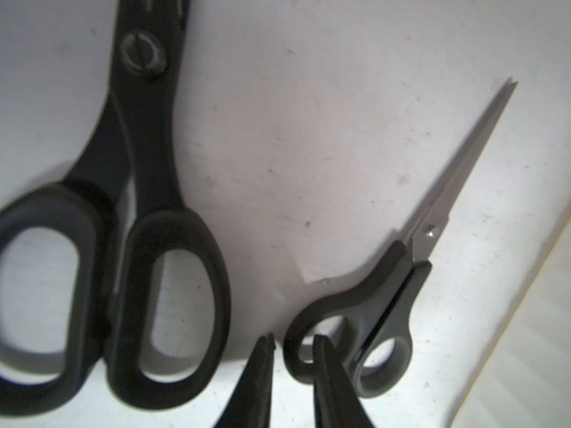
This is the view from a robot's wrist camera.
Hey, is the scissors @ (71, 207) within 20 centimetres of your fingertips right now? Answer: yes
